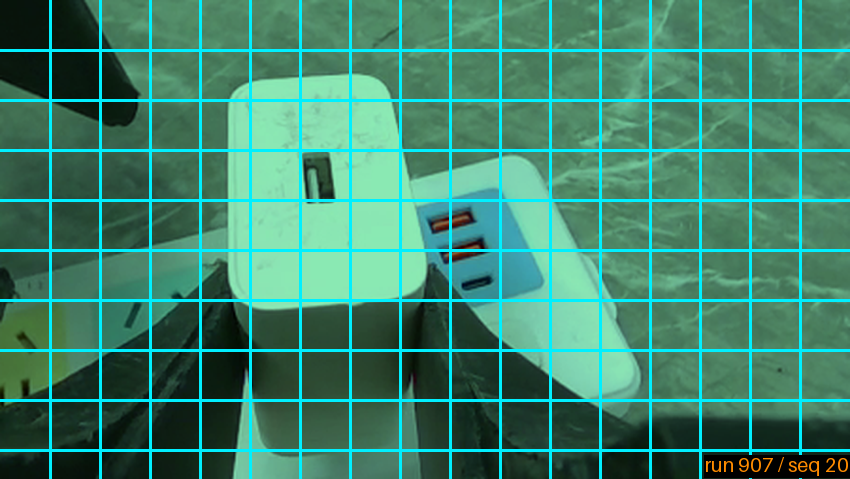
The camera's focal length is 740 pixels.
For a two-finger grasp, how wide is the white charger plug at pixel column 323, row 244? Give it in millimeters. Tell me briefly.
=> 31 millimetres
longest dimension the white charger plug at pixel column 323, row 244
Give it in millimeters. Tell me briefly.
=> Best guess, 77 millimetres.
